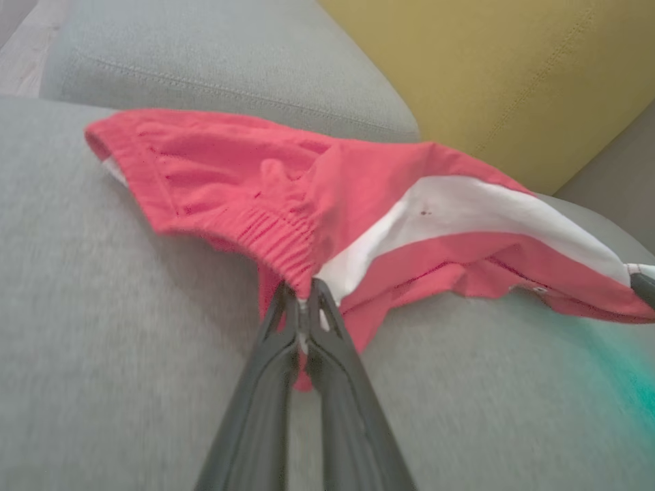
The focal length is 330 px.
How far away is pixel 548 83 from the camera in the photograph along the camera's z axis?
1.653 ft

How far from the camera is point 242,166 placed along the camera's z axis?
0.18 meters

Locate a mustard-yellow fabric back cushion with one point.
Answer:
(513,67)

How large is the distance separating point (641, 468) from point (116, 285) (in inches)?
11.69

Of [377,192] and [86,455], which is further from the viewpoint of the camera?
[377,192]

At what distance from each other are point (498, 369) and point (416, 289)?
2.51 inches

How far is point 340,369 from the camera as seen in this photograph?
0.235 feet

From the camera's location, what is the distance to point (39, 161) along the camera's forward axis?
0.17m

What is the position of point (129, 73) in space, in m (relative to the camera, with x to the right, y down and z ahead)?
(-0.222, -0.195, 0.362)

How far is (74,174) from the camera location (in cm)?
17.2

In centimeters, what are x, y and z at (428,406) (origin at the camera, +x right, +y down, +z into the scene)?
(4.7, 7.5, 15.6)

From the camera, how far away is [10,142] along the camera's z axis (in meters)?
0.17

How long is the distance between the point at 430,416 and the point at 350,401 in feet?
0.36

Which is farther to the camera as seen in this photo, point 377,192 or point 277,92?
point 277,92

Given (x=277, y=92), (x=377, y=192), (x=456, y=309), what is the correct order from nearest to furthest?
1. (x=377, y=192)
2. (x=456, y=309)
3. (x=277, y=92)

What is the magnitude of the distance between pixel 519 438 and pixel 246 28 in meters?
0.57

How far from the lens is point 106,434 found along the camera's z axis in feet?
0.33

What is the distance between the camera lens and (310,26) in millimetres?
644
